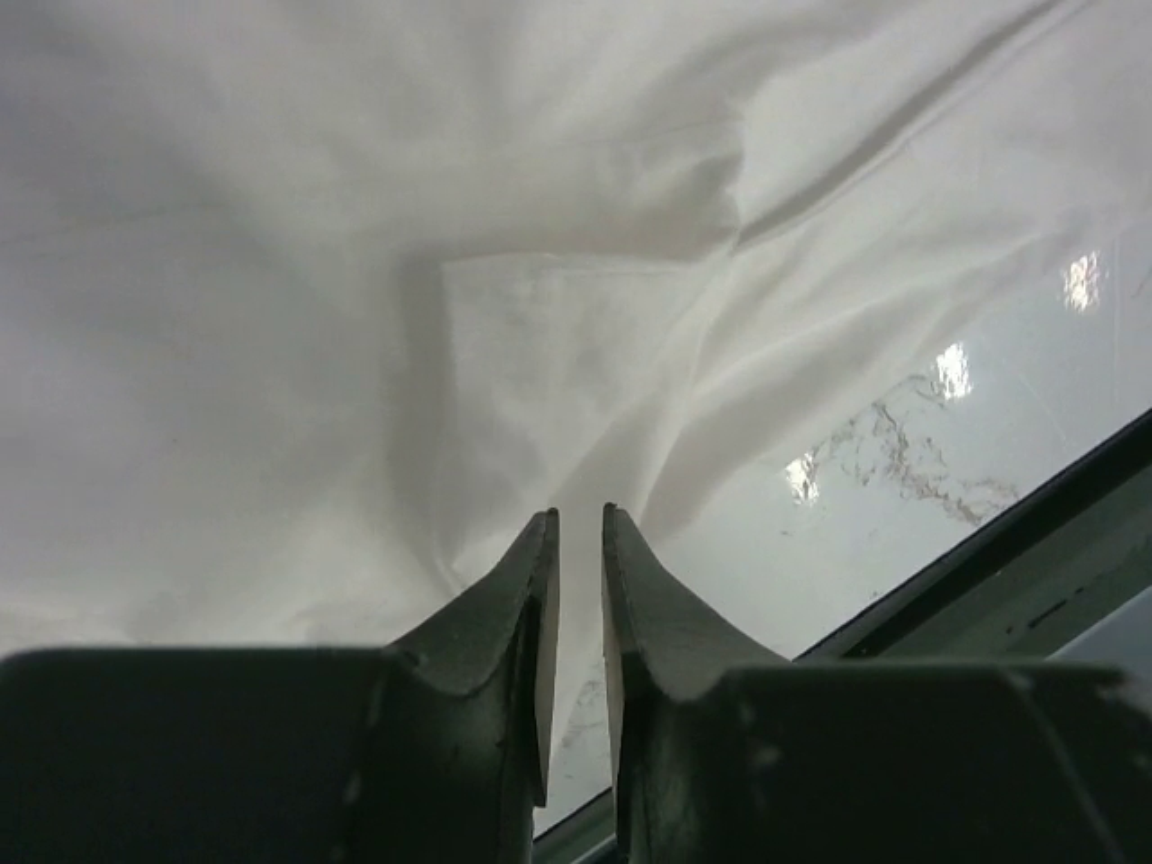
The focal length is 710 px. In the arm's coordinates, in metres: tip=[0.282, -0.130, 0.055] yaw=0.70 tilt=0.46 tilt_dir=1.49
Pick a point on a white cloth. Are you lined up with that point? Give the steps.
White cloth: pixel (373, 279)
Where the gripper would land: (536, 444)
Gap right in the picture ≈ -0.032 m
Gap up in the picture ≈ 0.041 m
Picture right, in the arm's axes = (cos(yaw), sin(yaw)) = (cos(0.70), sin(0.70)) = (0.765, 0.644)
Picture up, in the arm's axes = (-sin(yaw), cos(yaw)) = (-0.644, 0.765)
Move = gap right · picture right + gap up · picture up = -0.032 · (0.765, 0.644) + 0.041 · (-0.644, 0.765) = (-0.051, 0.011) m
New position = tip + move = (0.282, -0.130) + (-0.051, 0.011) = (0.231, -0.119) m
Length of the move = √((-0.051)² + 0.011²) = 0.052 m
Lined up (within 0.02 m)? 0.052 ≥ 0.02, so no
